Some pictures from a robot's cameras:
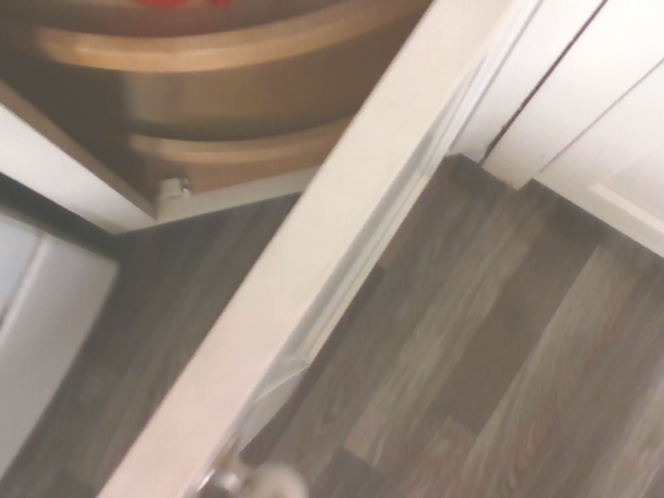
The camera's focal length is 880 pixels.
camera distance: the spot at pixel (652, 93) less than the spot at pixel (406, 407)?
Yes
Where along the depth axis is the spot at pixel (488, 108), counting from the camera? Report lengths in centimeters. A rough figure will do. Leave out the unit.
89
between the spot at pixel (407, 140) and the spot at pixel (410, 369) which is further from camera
spot at pixel (410, 369)
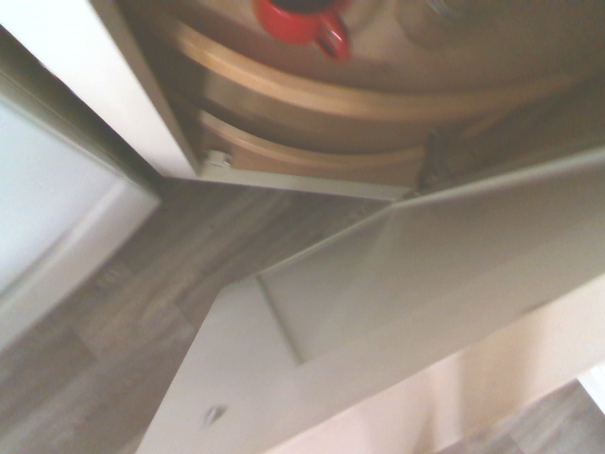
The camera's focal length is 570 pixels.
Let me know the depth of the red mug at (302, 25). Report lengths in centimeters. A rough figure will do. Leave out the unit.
46
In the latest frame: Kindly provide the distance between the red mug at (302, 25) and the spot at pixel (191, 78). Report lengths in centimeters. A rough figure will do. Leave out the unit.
35
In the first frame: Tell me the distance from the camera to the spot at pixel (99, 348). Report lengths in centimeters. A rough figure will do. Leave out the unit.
104
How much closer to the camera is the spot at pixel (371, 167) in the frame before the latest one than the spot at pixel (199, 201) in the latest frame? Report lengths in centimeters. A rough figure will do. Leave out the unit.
67
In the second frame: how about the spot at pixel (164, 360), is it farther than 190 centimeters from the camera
No
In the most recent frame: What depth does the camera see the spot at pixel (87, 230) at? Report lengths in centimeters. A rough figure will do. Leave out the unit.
62
